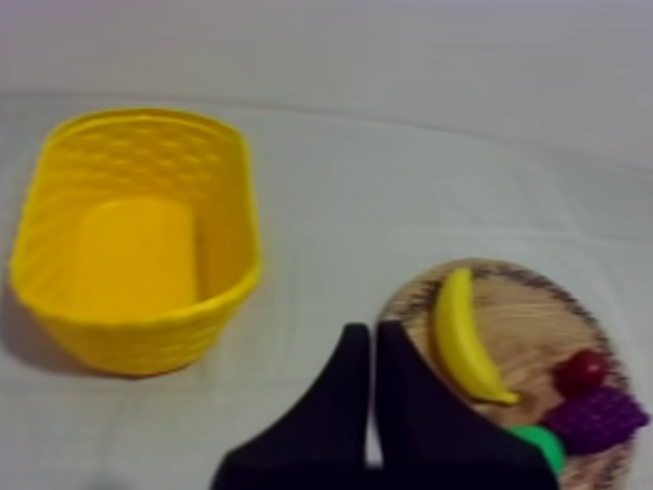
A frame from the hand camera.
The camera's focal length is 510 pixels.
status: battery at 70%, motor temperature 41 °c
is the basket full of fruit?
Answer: no, the basket is empty
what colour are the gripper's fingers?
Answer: the gripper's fingers are black.
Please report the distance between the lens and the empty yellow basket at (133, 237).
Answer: In this image, the depth of the empty yellow basket at (133, 237) is roughly 484 mm.
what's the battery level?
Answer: 70%
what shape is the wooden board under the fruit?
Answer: the wooden board is round.
